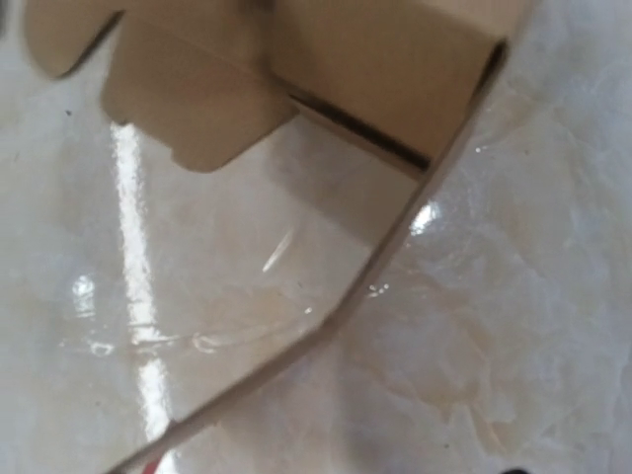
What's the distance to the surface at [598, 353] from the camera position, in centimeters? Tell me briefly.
In camera coordinates, the surface at [598, 353] has a depth of 17.8 cm.

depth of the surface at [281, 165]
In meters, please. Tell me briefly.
The range from the camera to the surface at [281, 165] is 0.198 m.

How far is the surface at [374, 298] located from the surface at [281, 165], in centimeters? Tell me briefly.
The estimated distance from the surface at [281, 165] to the surface at [374, 298] is 6.3 cm.

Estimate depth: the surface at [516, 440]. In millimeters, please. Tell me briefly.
The estimated depth of the surface at [516, 440] from the camera is 175 mm.

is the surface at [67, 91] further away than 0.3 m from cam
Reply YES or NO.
NO

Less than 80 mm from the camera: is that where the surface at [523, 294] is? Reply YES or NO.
NO

